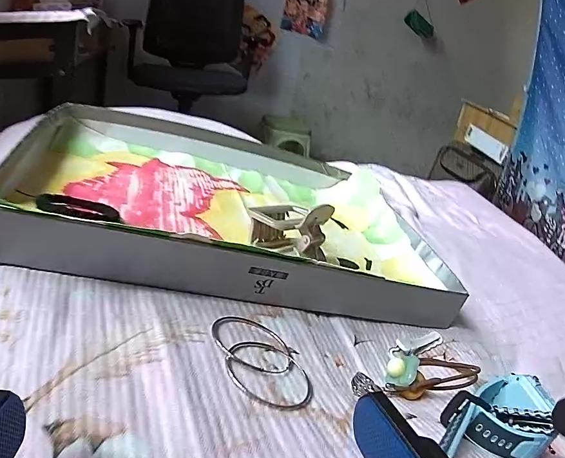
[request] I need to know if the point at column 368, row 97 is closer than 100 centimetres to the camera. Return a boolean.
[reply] False
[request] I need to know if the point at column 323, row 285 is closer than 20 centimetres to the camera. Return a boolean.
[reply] False
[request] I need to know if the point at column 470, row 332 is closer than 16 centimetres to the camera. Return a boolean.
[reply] False
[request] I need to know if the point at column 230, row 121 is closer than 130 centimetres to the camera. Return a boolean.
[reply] False
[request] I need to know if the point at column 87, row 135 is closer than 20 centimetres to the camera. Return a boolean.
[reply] False
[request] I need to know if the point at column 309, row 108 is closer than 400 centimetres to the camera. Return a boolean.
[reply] True
